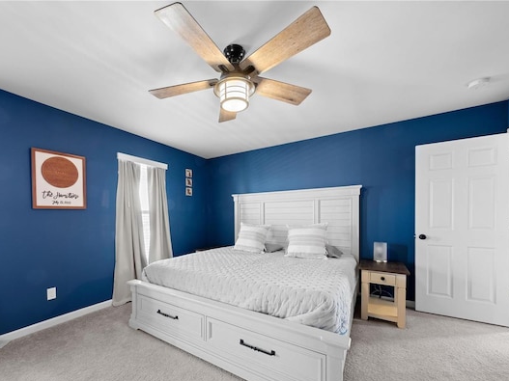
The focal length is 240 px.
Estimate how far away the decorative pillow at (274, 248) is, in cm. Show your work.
Endpoints: (264, 248), (284, 248)
Actual size ~ 29.4 cm
Apparent size = 284 - 264 = 20 px
Distance from the camera = focal length * actual size / apparent size = 240 * 29.4 / 20 = 352.8 cm
